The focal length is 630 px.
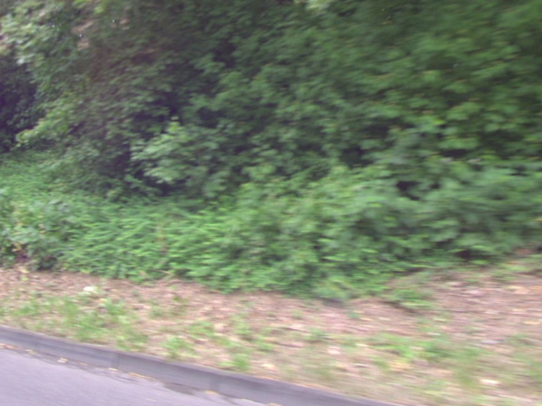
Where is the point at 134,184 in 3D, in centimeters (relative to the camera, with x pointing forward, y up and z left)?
(905, 26, 200)

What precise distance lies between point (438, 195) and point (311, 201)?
1381 millimetres

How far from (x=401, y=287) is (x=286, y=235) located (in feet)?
4.05

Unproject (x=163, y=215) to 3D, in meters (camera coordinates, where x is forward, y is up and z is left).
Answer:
(7.35, -0.15, 1.27)

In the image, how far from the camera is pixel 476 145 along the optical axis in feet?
22.4

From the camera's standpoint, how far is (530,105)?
644cm

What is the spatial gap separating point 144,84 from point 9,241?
2.89 metres

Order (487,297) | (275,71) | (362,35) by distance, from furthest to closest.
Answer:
(275,71), (362,35), (487,297)

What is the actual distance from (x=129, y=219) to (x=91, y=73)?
244 cm

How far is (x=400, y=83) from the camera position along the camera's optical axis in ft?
21.7

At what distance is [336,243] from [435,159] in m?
1.19

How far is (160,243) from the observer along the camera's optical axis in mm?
7135

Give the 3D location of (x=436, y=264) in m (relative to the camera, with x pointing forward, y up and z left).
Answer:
(6.13, -0.54, -1.45)

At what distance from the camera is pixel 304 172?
847 centimetres

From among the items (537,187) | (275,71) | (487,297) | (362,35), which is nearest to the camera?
(487,297)

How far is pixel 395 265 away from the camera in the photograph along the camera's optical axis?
607cm

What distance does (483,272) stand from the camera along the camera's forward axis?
5.84 m

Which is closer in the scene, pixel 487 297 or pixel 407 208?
pixel 487 297

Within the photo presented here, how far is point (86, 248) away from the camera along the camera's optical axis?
7.55 m

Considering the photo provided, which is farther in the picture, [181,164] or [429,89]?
[181,164]

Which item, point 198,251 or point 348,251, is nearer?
point 348,251

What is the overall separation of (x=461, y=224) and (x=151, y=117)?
396 centimetres

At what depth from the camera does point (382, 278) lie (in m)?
5.95
